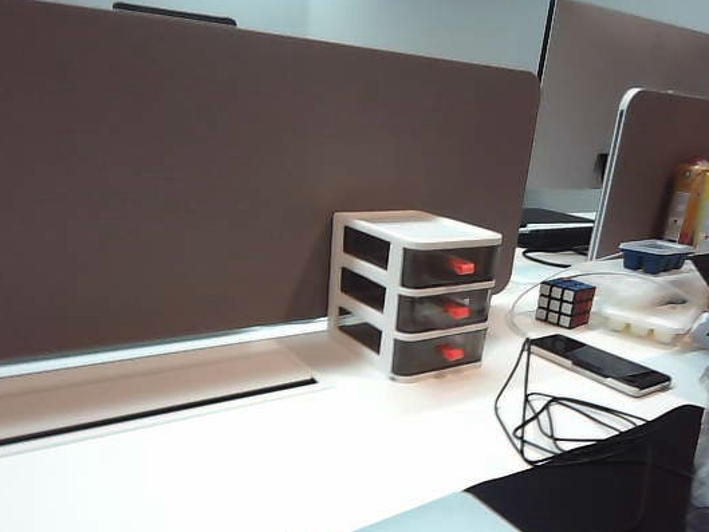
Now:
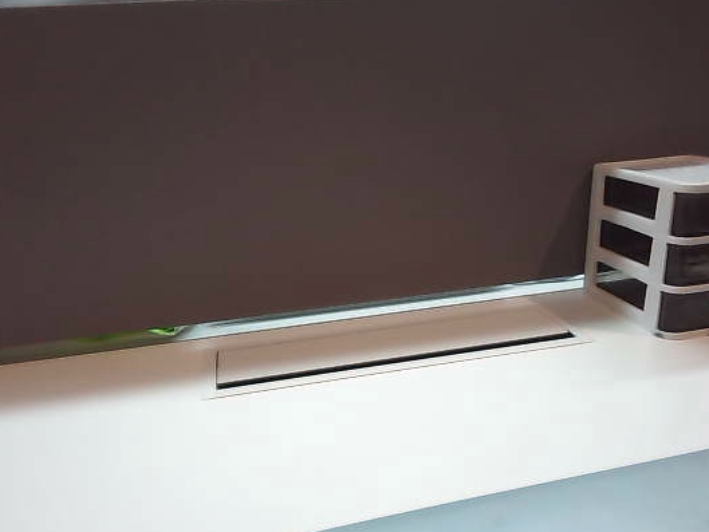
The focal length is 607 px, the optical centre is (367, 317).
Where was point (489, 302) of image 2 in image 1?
[235, 345]
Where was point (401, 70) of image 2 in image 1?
[131, 96]
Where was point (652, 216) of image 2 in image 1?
[384, 267]
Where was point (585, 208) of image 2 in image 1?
[327, 253]
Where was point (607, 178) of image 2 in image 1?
[346, 228]
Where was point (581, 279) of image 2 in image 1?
[324, 321]
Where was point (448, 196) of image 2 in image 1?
[188, 235]
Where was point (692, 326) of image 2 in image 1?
[420, 369]
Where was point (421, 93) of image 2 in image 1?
[155, 123]
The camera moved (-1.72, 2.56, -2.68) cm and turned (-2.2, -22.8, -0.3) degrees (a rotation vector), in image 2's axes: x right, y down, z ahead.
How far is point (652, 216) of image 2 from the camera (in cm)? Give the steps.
In image 1: (384, 267)
Lens distortion: small
Without the rotation = (384, 267) rotated by (2.2, 22.8, 0.3) degrees = (643, 238)
Shift in y = 238 - 216 = 22 px
Pixels from centre = 238 - 317 = -79 px
Depth = (focal length × move down - pixels from centre × move ahead) / shift = (607 × 2.56 - (-79) × (-2.68)) / 22 = (1553.92 - 211.72) / 22 = 1342.2 / 22 = 61.0 cm
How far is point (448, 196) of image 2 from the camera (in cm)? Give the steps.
In image 1: (188, 235)
Lens distortion: small
Without the rotation = (188, 235) rotated by (2.2, 22.8, 0.3) degrees = (435, 214)
Shift in y = 214 - 196 = 18 px
Pixels from centre = 214 - 317 = -103 px
Depth = (focal length × move down - pixels from centre × move ahead) / shift = (607 × 2.56 - (-103) × (-2.68)) / 18 = (1553.92 - 276.04) / 18 = 1277.88 / 18 = 71.0 cm
